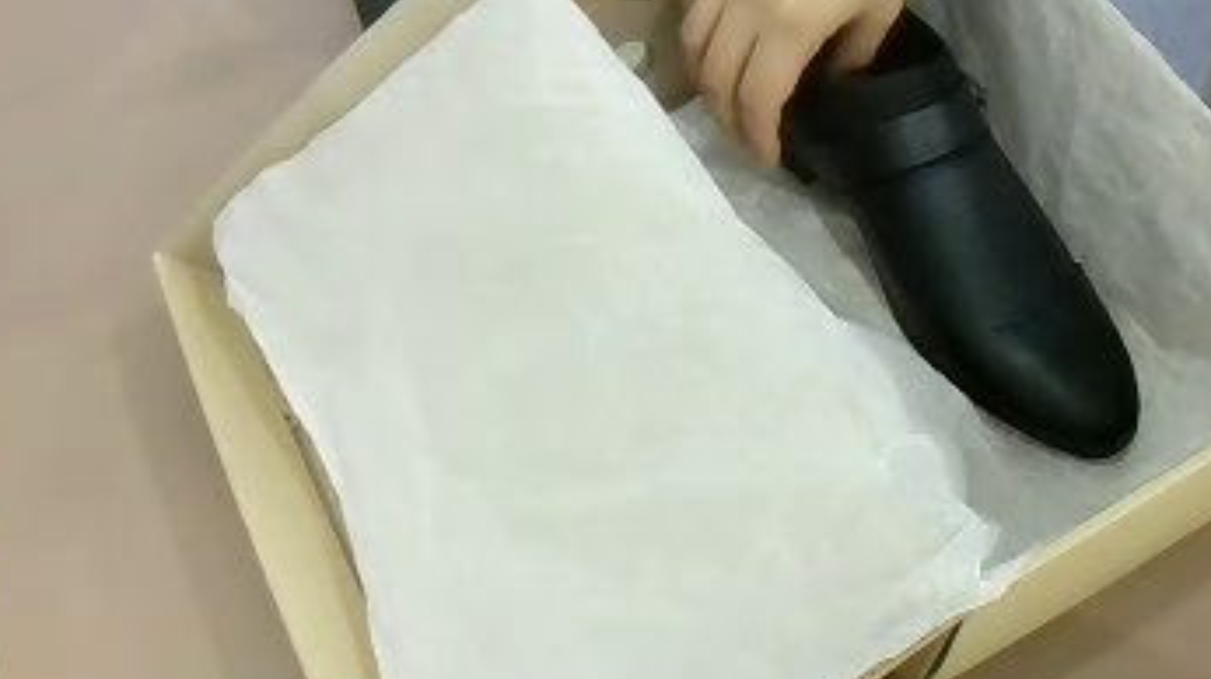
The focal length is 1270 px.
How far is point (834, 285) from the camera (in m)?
0.58
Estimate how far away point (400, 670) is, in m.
0.48
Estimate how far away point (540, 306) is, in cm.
48.1
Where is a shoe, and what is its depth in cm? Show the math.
Location: (988, 292)
Opposite edges: (844, 74), (1110, 456)
Apparent span = √((1110 - 844)² + (456 - 74)²) = 465 px
Real span ≈ 19.8 cm
Depth = focal length × real span / apparent span = 1270 × 19.8 / 465 = 54.1 cm
